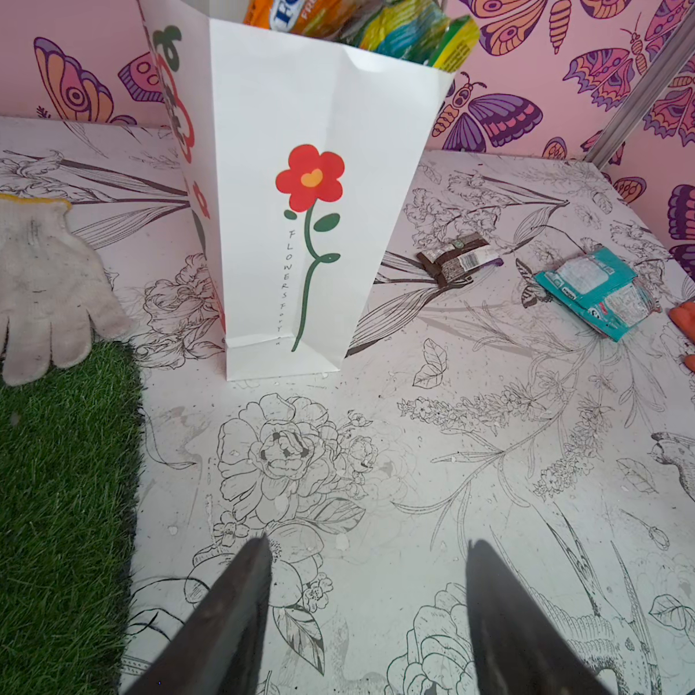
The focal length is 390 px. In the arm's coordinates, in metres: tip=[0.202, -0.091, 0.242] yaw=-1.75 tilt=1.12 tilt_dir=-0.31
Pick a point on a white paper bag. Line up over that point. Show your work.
White paper bag: at (291, 271)
Where the gripper would land: (277, 622)
Offset right in the image ≈ -0.025 m, ignoring height (the point only appears right of the landing spot because of the viewpoint)
Offset up in the image ≈ 0.184 m
Image right, in the arm's axes = (cos(yaw), sin(yaw)) = (cos(-1.75), sin(-1.75)) = (-0.178, -0.984)
Image up, in the arm's axes = (-sin(yaw), cos(yaw)) = (0.984, -0.178)
Move = offset right × image right + offset up × image up = -0.025 × (-0.178, -0.984) + 0.184 × (0.984, -0.178) = (0.186, -0.008) m
Goal = tip + move = (0.202, -0.091) + (0.186, -0.008) = (0.388, -0.099) m
Distance to move = √(0.186² + (-0.008)²) = 0.186 m
Lined up before the move (within 0.02 m)? 0.186 ≥ 0.02, so no
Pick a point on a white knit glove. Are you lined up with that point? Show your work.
White knit glove: at (13, 288)
Where the gripper would land: (277, 622)
Offset right in the image ≈ -0.256 m
Offset up in the image ≈ 0.226 m
Image right, in the arm's axes = (cos(yaw), sin(yaw)) = (cos(-1.75), sin(-1.75)) = (-0.178, -0.984)
Image up, in the arm's axes = (-sin(yaw), cos(yaw)) = (0.984, -0.178)
Move = offset right × image right + offset up × image up = -0.256 × (-0.178, -0.984) + 0.226 × (0.984, -0.178) = (0.268, 0.212) m
Goal = tip + move = (0.202, -0.091) + (0.268, 0.212) = (0.470, 0.121) m
Distance to move = √(0.268² + 0.212²) = 0.342 m
Lined up (within 0.02 m)? 0.342 ≥ 0.02, so no
